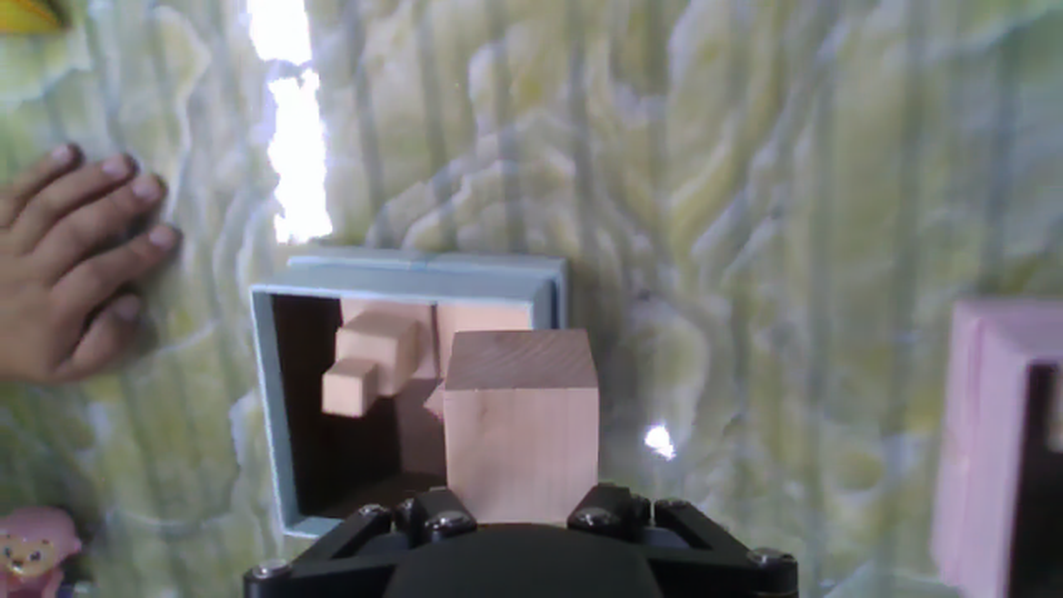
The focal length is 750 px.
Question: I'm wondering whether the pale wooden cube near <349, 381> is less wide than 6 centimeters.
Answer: Yes.

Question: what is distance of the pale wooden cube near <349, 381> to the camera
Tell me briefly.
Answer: 34.3 centimeters from the camera.

